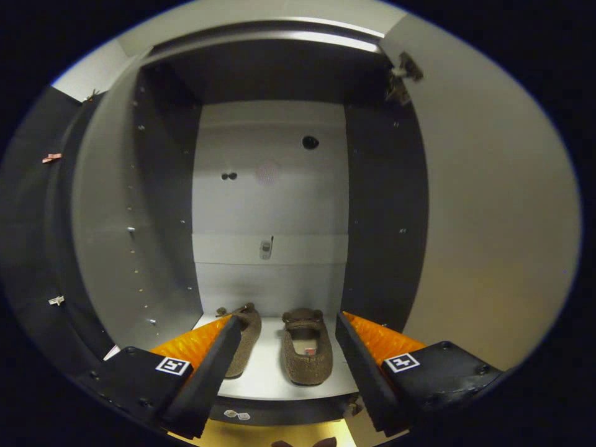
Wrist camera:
What's the distance to the spot at (x=177, y=195) from the camera position?
Options: 20.5 cm | 32.9 cm

32.9 cm

The spot at (x=267, y=249) from the spot at (x=179, y=291), distance?
Options: 20.4 cm | 36.8 cm

20.4 cm

So how far is the spot at (x=374, y=177) from the spot at (x=269, y=377)?
Options: 28.2 cm | 56.6 cm | 40.0 cm | 19.9 cm

40.0 cm

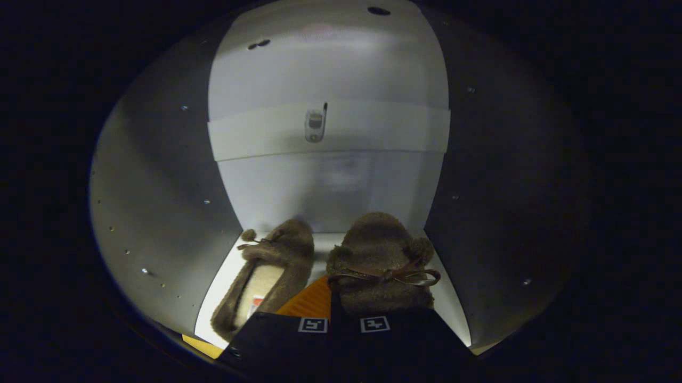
What's the distance to the spot at (x=315, y=268) from the camera position?
Options: 21.9 cm | 14.0 cm

21.9 cm

The spot at (x=273, y=140) from the spot at (x=195, y=216), distance?
Options: 7.4 cm | 15.8 cm | 3.4 cm | 1.6 cm

15.8 cm

So how far is the spot at (x=206, y=271) from the spot at (x=378, y=78)?
Options: 36.9 cm | 19.7 cm

36.9 cm

